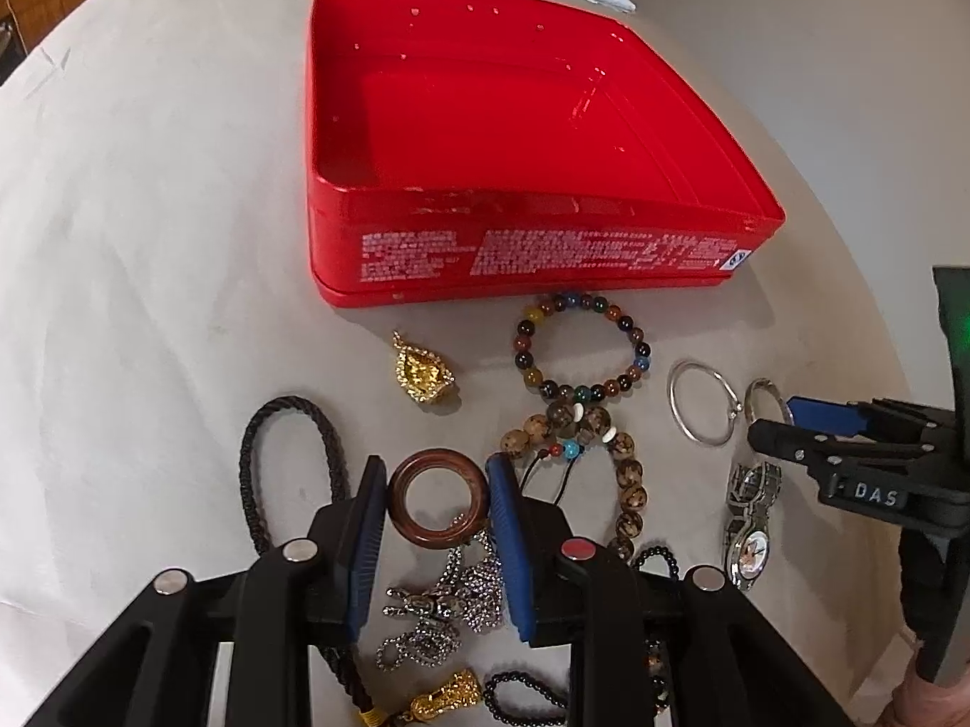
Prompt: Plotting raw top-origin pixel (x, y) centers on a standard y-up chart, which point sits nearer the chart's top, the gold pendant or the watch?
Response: the watch

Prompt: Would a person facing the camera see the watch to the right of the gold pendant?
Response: no

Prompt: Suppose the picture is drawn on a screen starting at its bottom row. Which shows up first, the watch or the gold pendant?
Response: the watch

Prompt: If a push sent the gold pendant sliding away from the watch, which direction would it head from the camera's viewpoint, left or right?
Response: left

